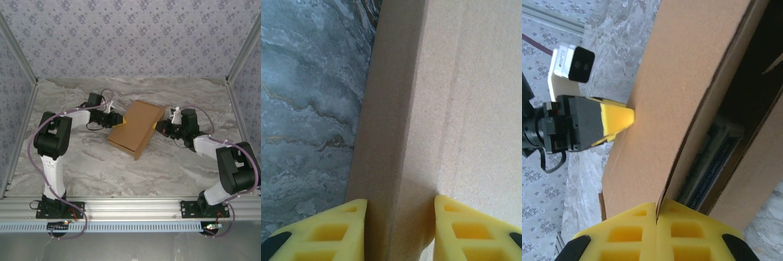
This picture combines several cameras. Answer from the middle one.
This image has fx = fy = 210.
How far sideways, vertically and forward or back is the box seen at <480, 109> from the tool tip? In inches, please. Tell me briefly.
Roughly 1.7 inches to the right, 1.3 inches up and 1.5 inches forward.
